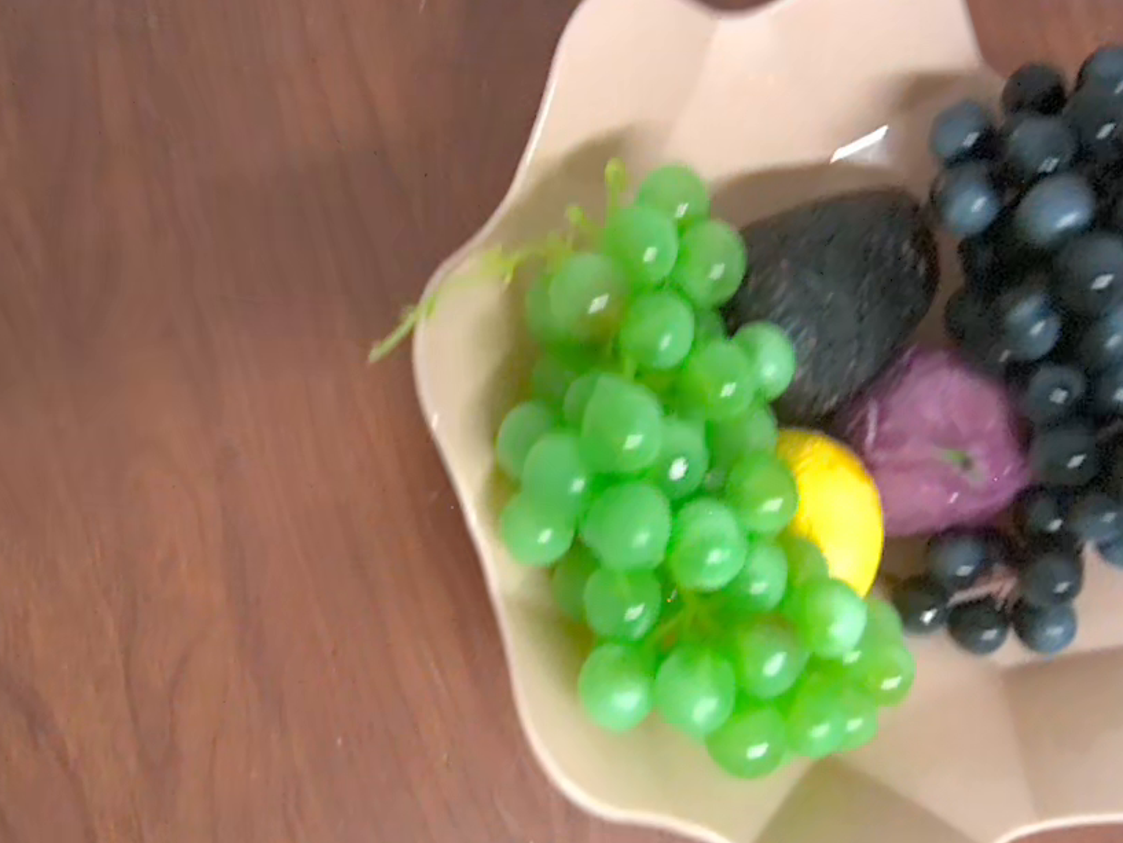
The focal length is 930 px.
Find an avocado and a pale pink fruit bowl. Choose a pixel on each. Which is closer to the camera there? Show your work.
Avocado: pixel (843, 256), depth ≈ 25.1 cm
Pale pink fruit bowl: pixel (788, 101), depth ≈ 28.1 cm
Compare the depths: 25.1 < 28.1
Closer to the camera: avocado
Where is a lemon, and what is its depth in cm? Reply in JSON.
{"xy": [835, 490], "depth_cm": 24.6}
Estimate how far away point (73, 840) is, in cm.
23.4
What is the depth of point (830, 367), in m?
0.25
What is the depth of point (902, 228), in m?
0.26
